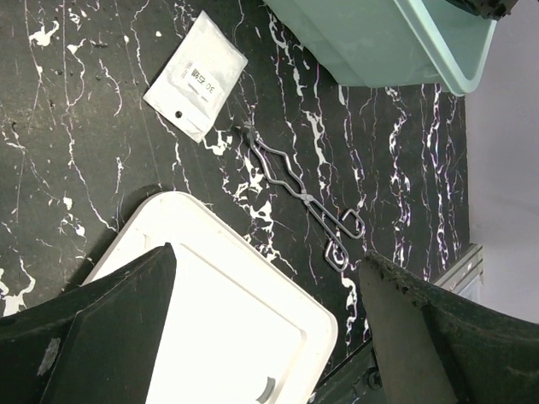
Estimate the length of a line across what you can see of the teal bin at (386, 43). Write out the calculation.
Physical size ≈ 18.1 cm
Edges: (294, 34), (487, 50)
Size in pixels = √((487 - 294)² + (50 - 34)²) = 194 px
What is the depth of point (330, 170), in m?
0.435
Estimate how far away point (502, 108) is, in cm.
64.0
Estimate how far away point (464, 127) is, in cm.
66.4
